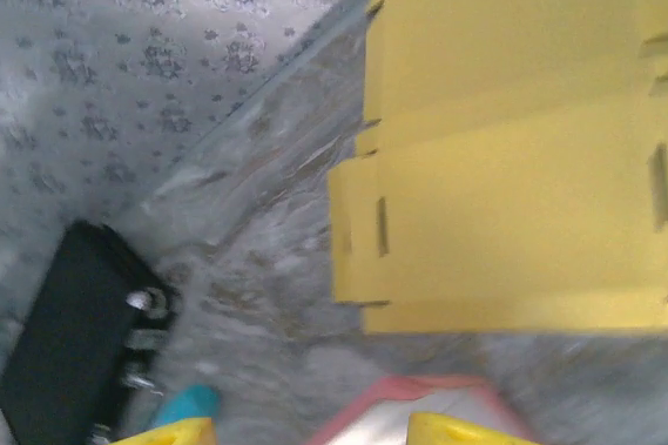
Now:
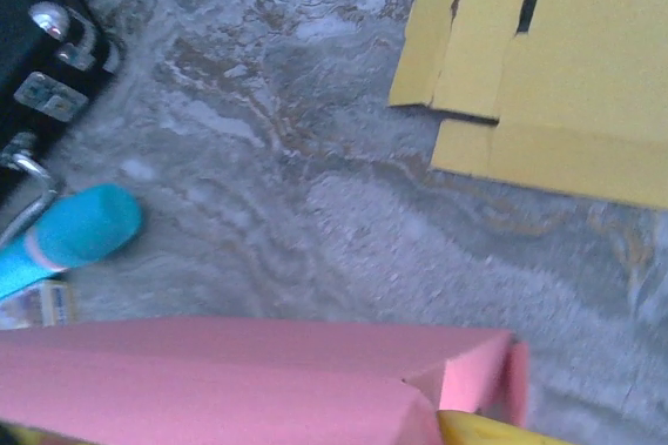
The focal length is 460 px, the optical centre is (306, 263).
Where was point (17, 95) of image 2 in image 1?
[129, 345]
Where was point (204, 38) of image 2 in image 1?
[226, 279]
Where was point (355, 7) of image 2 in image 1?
[302, 247]
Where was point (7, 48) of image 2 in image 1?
[121, 323]
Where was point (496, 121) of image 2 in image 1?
[387, 303]
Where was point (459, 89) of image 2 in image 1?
[364, 290]
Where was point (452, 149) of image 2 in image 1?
[372, 320]
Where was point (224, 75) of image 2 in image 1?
[243, 299]
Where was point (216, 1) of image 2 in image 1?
[227, 256]
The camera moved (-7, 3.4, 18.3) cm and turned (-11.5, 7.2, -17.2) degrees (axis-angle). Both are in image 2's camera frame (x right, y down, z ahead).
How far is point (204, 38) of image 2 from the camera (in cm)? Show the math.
Same point in image 1: (226, 279)
Lens distortion: small
With the camera's turn undone = (226, 279) rotated by (11.5, -7.2, 17.2) degrees = (176, 152)
Shift in y = 152 - 38 = 114 px
Pixels from centre = 152 - 263 = -111 px
Depth = (focal length × move down - pixels from centre × move ahead) / shift = (460 × 3.4 - (-111) × 18.3) / 114 = (1564 - (-2031.3)) / 114 = 3595.3 / 114 = 31.5 cm
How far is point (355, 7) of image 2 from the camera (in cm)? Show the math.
Same point in image 1: (302, 247)
Lens distortion: small
With the camera's turn undone = (302, 247) rotated by (11.5, -7.2, 17.2) degrees = (263, 144)
Shift in y = 144 - 7 = 137 px
Pixels from centre = 144 - 263 = -119 px
Depth = (focal length × move down - pixels from centre × move ahead) / shift = (460 × 3.4 - (-119) × 18.3) / 137 = (1564 - (-2177.7)) / 137 = 3741.7 / 137 = 27.3 cm
